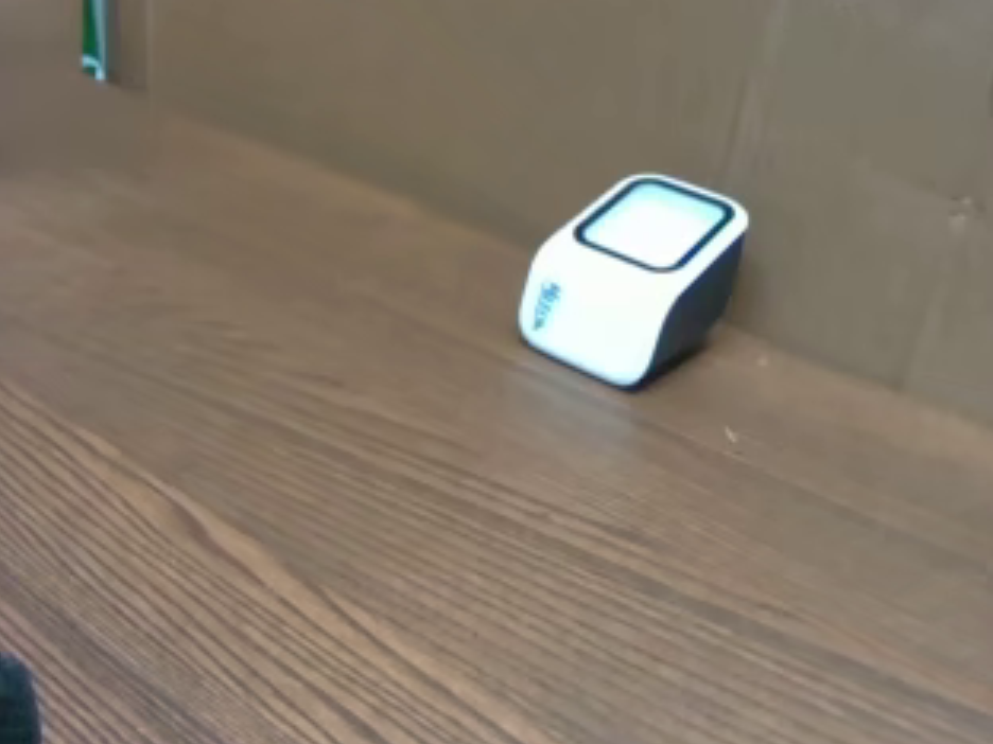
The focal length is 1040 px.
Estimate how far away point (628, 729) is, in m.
0.348
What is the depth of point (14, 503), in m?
0.401
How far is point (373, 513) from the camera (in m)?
0.435
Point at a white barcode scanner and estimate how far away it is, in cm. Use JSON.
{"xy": [631, 271], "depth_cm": 56.8}
